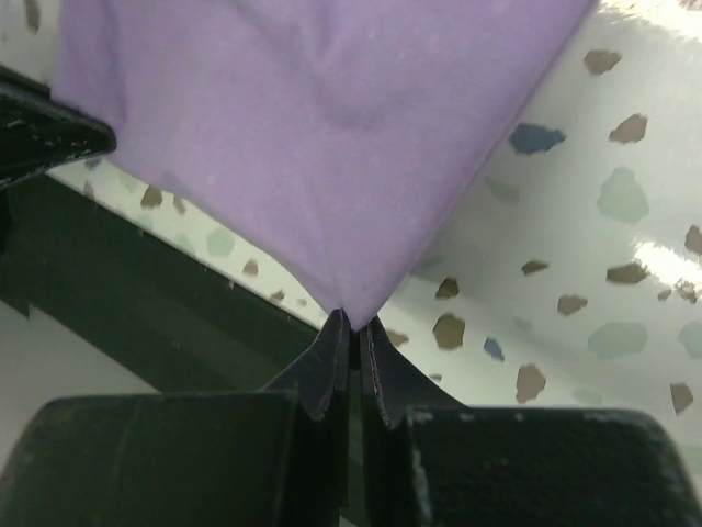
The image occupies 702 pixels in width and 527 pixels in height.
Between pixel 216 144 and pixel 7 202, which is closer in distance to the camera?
pixel 216 144

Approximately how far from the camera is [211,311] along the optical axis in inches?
9.77

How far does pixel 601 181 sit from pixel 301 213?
0.367 feet

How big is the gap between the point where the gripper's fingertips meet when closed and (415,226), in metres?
0.04

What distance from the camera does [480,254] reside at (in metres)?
0.18

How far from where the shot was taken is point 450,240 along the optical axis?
18.0 centimetres

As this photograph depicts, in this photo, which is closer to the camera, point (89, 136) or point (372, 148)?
point (372, 148)

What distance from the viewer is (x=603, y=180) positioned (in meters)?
0.15

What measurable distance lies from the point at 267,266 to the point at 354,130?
94 mm

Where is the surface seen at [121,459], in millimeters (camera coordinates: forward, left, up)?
(31, 17, -14)

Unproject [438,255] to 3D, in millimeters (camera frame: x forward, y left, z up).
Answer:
(184, -33, 6)

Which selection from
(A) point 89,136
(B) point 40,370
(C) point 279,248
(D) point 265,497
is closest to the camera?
(D) point 265,497

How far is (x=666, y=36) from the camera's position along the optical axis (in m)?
0.13

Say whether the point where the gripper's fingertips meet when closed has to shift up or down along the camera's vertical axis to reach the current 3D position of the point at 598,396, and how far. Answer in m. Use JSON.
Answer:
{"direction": "down", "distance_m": 0.034}

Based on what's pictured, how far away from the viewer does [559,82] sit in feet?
0.47

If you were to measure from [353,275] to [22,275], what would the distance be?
0.29 metres

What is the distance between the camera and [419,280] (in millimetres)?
192

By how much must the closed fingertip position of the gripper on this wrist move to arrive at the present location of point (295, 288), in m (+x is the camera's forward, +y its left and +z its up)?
(0.073, 0.032, 0.009)

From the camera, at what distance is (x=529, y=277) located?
172 mm

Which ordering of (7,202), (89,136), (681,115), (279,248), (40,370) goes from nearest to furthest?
(681,115)
(279,248)
(89,136)
(7,202)
(40,370)

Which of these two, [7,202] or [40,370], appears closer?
[7,202]

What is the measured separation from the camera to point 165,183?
21.0 centimetres

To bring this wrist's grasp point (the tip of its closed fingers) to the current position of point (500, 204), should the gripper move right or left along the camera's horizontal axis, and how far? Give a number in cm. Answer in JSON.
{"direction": "right", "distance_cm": 5.6}

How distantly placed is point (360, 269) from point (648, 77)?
0.11 metres

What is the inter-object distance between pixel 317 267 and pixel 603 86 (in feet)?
0.39

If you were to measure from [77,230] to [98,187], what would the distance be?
0.125ft

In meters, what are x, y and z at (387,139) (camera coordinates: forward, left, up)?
(0.155, -0.010, 0.047)
